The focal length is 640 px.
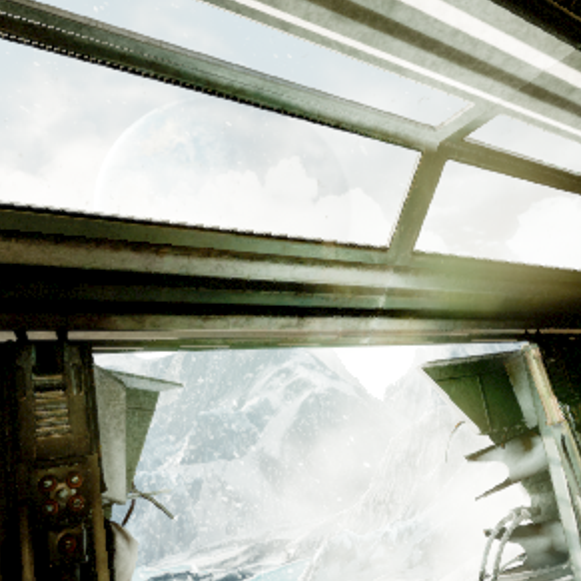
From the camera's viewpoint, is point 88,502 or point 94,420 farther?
point 94,420

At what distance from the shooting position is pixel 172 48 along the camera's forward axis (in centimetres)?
258

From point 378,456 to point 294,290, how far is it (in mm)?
49362

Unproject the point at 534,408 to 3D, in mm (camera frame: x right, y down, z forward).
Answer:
(2085, 1011, 5125)

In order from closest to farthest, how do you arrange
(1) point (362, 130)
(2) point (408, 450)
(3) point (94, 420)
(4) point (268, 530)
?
1. (3) point (94, 420)
2. (1) point (362, 130)
3. (2) point (408, 450)
4. (4) point (268, 530)

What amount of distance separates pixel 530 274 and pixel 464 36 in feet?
7.50

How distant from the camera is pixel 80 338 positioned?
301 cm

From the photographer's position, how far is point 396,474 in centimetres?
2758

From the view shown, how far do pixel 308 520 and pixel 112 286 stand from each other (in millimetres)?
45055

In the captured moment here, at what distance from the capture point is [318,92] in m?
2.94

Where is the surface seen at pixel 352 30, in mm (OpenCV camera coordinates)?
(261, -1009, 2536)

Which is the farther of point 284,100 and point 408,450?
point 408,450

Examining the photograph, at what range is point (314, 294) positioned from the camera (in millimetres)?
3533

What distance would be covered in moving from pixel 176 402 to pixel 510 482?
67.8 meters

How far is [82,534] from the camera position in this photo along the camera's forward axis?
2.60 m

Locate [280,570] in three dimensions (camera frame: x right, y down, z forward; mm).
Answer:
(-230, 11135, 25507)

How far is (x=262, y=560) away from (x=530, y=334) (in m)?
27.1

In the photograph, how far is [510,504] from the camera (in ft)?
56.6

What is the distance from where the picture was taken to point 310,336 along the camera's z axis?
366 cm

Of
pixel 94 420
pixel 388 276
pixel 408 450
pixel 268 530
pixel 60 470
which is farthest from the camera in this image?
pixel 268 530

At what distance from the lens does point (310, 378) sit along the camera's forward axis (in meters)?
61.2

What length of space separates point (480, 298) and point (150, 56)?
2639 millimetres

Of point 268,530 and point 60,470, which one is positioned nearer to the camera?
point 60,470
